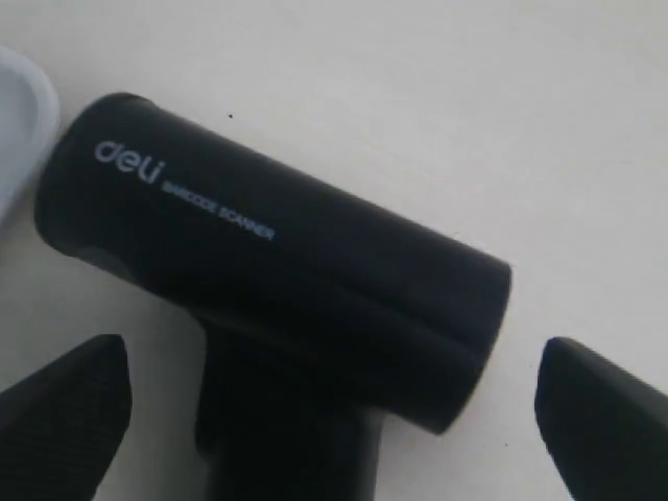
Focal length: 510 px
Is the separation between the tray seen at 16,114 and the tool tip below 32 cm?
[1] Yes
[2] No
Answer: 1
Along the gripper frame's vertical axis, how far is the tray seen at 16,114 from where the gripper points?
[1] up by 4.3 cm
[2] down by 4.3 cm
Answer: 1
